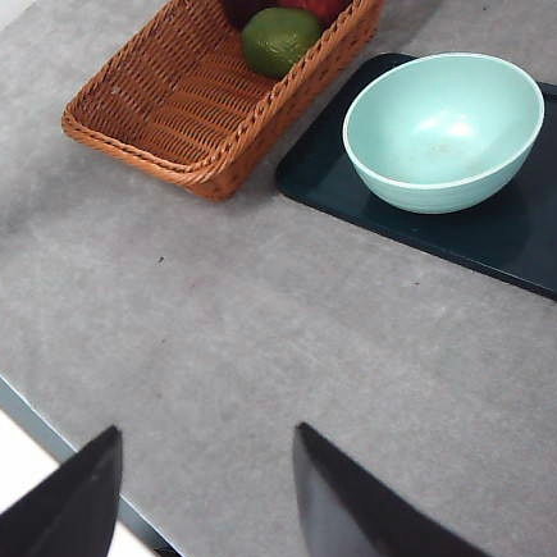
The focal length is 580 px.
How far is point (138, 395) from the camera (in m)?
0.409
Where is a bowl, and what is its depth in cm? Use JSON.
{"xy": [441, 131], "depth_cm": 42.1}
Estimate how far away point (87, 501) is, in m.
0.096
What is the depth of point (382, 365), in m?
0.360
